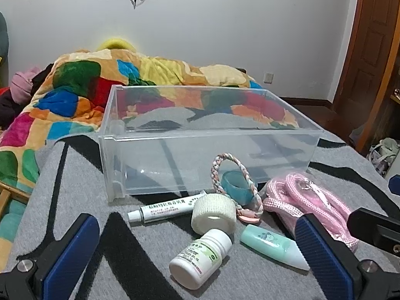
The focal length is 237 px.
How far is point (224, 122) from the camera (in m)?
0.395
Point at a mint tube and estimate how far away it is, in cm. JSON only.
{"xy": [272, 245], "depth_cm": 18.6}
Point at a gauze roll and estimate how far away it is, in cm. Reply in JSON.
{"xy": [213, 213], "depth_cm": 18.7}
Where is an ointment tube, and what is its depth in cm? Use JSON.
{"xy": [164, 209], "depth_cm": 21.5}
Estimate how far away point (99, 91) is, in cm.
67.9
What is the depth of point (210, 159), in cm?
24.0
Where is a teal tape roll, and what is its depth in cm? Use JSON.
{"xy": [237, 186], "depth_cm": 24.6}
